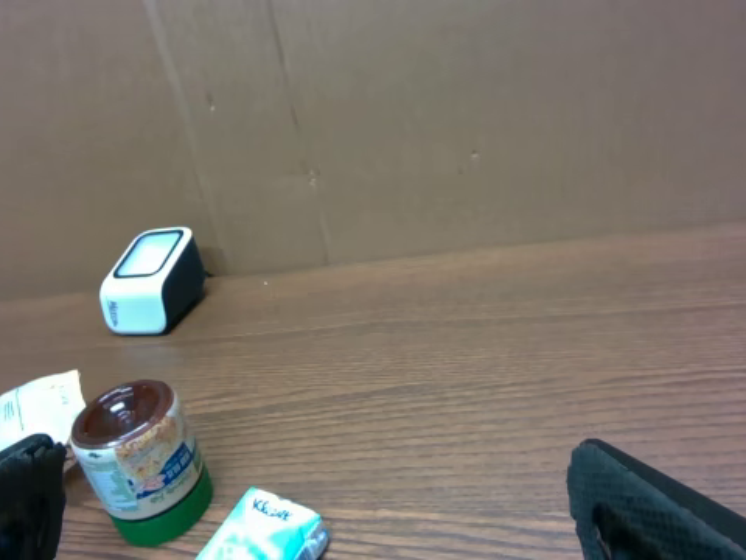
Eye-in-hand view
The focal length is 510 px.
the teal Kleenex pack side-to-side offset relative to the gripper ... left by 31 mm
jaw tips to the teal Kleenex pack forward along the approach axis ... 123 mm
